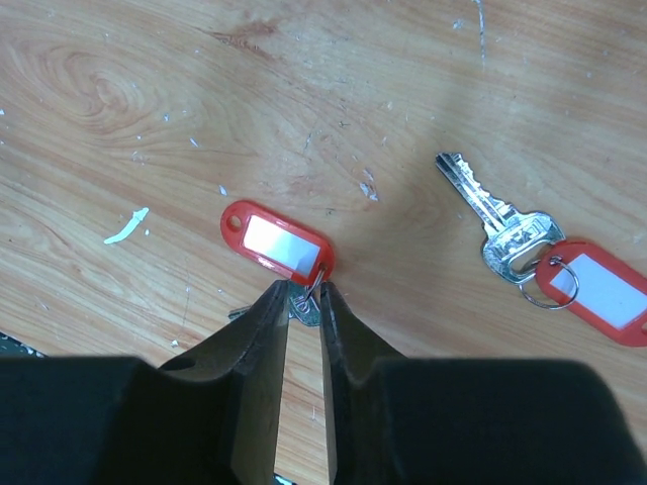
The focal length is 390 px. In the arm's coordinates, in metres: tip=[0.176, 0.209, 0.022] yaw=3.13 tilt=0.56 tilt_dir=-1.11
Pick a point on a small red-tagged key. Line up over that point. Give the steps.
Small red-tagged key: pixel (268, 237)
Spot straight below the gripper: (310, 280)
Error right in the picture ≈ -0.017 m
Error up in the picture ≈ 0.017 m
Picture right, in the arm's axes = (cos(yaw), sin(yaw)) = (cos(3.13), sin(3.13)) = (-1.000, 0.012)
Picture up, in the arm's axes = (-sin(yaw), cos(yaw)) = (-0.012, -1.000)
Move = error right × picture right + error up × picture up = -0.017 × (-1.000, 0.012) + 0.017 × (-0.012, -1.000) = (0.017, -0.017) m
Goal = tip + move = (0.176, 0.209) + (0.017, -0.017) = (0.193, 0.192) m
Length of the move = √(0.017² + (-0.017)²) = 0.024 m
Lined up before moving (within 0.02 m)? 0.024 ≥ 0.02, so no
